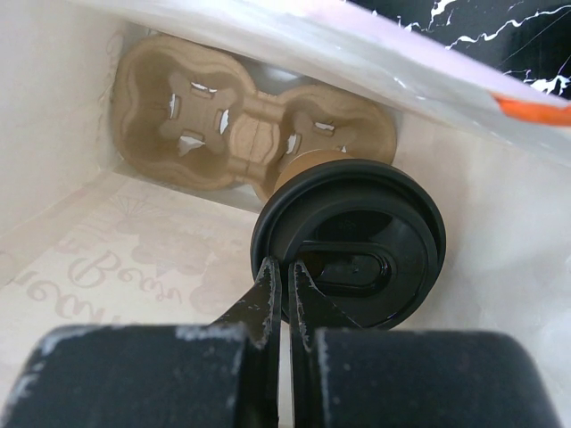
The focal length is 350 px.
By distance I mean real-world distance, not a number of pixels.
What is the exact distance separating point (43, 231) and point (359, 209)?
17.9 centimetres

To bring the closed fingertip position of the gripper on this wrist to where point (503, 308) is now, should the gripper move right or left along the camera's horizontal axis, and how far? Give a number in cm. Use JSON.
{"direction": "right", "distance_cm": 8.9}

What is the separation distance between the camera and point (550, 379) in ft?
0.357

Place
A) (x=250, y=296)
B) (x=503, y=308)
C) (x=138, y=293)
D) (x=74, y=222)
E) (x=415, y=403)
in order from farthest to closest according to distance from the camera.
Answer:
(x=74, y=222) → (x=138, y=293) → (x=503, y=308) → (x=250, y=296) → (x=415, y=403)

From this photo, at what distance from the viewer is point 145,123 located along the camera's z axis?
293 mm

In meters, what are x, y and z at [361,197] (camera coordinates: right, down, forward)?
(0.028, -0.008, 0.137)

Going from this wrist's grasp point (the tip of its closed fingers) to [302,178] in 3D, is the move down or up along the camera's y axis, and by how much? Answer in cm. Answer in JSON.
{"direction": "up", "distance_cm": 3.5}

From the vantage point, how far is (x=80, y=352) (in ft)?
0.107

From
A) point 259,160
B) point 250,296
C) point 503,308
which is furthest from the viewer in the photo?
point 259,160

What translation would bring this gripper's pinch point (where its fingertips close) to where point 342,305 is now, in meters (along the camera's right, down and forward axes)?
(0.025, 0.018, 0.002)

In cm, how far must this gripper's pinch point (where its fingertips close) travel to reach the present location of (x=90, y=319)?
9.1

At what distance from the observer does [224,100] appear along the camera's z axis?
292mm

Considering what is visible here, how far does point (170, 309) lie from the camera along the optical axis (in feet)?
0.575

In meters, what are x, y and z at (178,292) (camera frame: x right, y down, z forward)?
(-0.060, 0.040, 0.189)

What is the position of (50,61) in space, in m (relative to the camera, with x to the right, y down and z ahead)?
(-0.131, -0.086, 0.189)

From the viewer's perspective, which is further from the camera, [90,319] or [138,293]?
[138,293]

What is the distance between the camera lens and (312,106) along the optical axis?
27.0 cm

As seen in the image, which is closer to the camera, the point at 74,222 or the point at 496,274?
the point at 496,274

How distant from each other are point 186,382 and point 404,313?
141 mm

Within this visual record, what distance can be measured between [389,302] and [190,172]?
20.2 centimetres

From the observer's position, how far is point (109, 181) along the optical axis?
0.277 meters

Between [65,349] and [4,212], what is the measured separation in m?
0.202

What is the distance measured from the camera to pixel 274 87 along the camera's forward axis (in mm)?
290

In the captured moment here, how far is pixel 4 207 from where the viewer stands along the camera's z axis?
0.185 metres

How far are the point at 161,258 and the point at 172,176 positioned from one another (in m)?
0.104

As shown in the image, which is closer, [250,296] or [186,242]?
[250,296]

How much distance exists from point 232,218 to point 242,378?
0.255 metres
